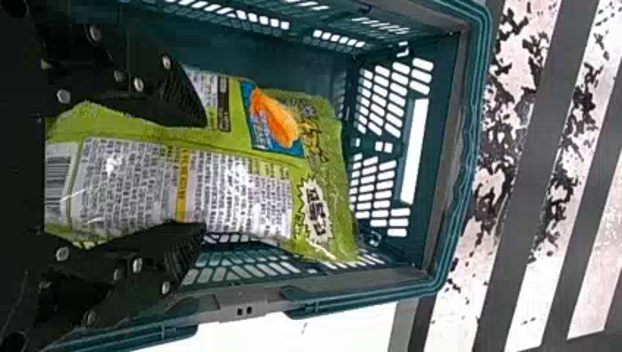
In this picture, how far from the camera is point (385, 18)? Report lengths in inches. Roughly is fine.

9 inches

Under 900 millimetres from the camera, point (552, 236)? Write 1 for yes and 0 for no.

0

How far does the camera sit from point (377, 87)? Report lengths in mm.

305 millimetres

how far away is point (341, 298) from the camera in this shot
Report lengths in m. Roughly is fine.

0.20 metres

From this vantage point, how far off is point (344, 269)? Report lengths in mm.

233 millimetres

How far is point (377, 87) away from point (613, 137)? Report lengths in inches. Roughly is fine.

103 inches

